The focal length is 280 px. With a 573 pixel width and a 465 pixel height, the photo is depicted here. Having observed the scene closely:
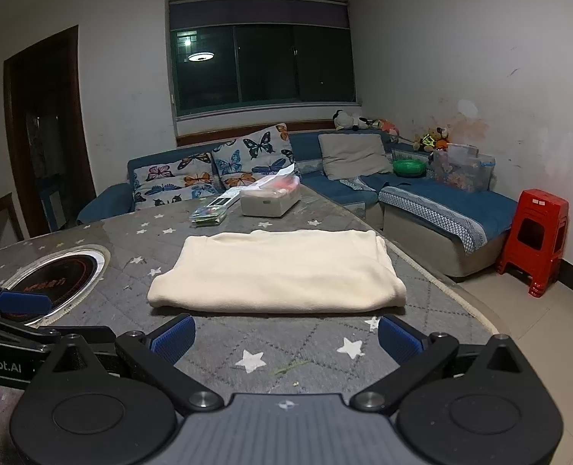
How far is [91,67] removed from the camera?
160.7 cm

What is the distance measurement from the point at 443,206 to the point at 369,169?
93.2cm

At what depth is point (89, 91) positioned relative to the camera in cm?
168.7

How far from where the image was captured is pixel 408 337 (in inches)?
3.89

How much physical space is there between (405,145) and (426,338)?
2.653m

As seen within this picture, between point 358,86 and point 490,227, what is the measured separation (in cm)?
248.7

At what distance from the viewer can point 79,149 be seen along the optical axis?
182.8 centimetres

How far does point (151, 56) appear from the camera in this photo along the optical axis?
1.778m

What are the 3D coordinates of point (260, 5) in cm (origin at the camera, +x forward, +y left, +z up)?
(237.3, 27.8, 251.7)

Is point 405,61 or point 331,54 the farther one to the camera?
point 331,54

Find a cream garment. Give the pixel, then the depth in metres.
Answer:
[277,270], 0.310 metres

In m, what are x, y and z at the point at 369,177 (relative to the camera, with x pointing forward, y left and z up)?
(2.106, -0.645, 0.430)

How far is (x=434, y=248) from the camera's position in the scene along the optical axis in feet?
4.640

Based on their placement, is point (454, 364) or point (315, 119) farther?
point (315, 119)

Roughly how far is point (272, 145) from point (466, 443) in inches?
86.83

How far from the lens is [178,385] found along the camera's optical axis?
0.194 feet

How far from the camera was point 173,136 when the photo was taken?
209.9 cm

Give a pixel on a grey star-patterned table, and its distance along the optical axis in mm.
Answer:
(286,350), 234 mm

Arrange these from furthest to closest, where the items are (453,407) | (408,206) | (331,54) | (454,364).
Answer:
(331,54), (408,206), (454,364), (453,407)
